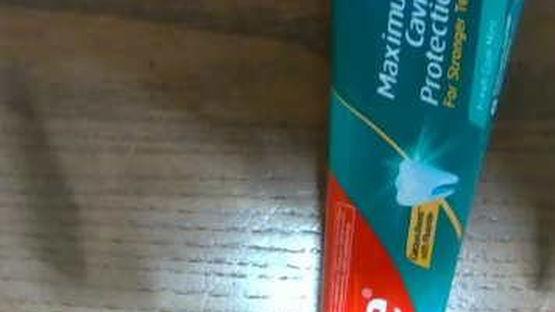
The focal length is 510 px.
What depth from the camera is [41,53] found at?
9.3 cm

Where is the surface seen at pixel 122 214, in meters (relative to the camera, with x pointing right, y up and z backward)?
(-0.031, -0.012, -0.103)

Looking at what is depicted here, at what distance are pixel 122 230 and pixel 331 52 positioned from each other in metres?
0.055

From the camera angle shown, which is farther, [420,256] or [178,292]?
[178,292]

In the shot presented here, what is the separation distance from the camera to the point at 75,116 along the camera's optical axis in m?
0.097

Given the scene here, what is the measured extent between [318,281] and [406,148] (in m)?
0.040

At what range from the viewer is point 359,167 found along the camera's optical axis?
0.081 m

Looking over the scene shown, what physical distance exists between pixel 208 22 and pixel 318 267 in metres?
0.053

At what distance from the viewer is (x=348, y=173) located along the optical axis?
0.083 meters

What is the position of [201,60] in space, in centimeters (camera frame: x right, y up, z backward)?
(-1.3, 1.7, -9.2)

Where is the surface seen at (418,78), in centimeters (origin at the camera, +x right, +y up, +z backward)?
(2.2, 1.2, -7.7)

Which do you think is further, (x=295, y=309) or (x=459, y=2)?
(x=295, y=309)

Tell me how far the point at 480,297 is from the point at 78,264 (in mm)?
85

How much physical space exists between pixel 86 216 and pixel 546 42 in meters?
0.093

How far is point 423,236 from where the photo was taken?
0.268 feet

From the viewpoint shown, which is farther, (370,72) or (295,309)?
(295,309)

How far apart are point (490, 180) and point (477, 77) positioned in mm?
28

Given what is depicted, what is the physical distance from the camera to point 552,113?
0.090 meters

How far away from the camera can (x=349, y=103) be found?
3.15 inches

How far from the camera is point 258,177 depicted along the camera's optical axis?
0.322ft

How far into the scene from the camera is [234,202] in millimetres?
100
